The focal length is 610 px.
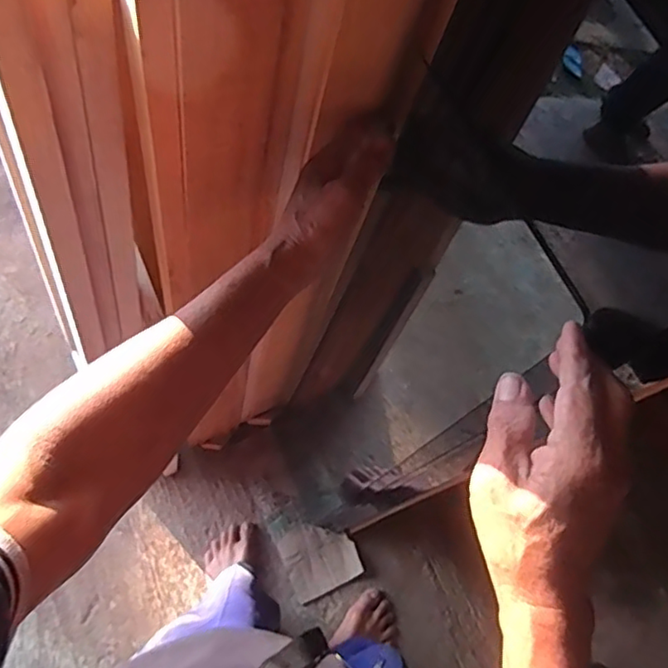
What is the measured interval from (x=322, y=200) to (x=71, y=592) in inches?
46.45

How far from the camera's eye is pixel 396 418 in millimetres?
1512

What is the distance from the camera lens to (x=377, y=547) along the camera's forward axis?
1.273 metres

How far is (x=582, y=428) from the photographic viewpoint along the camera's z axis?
32.2cm

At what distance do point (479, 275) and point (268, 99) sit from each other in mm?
1553

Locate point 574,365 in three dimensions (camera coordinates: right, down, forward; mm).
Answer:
(136, 18, 342)

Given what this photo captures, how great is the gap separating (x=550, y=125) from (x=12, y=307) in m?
2.132

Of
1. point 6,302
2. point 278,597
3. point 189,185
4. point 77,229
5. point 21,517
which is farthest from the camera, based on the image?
point 6,302

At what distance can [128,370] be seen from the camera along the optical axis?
387 millimetres

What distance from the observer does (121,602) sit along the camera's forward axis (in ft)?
4.157

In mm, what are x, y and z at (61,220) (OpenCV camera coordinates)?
(-247, -103, 549)

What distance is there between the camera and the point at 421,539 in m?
1.277

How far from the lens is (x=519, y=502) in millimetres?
322

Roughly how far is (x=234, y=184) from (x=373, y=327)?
1.951ft

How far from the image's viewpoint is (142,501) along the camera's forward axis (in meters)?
1.319

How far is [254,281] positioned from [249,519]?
0.986 metres

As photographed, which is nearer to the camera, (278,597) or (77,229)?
(77,229)

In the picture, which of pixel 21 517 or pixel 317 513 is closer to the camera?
pixel 21 517

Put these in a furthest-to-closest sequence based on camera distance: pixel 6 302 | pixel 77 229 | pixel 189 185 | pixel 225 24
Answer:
1. pixel 6 302
2. pixel 77 229
3. pixel 189 185
4. pixel 225 24

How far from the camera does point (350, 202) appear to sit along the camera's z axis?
0.457 meters

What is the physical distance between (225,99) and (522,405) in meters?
0.282

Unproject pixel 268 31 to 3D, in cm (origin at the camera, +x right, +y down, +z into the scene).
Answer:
(-4.1, -18.9, 37.7)

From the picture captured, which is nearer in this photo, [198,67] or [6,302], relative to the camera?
[198,67]
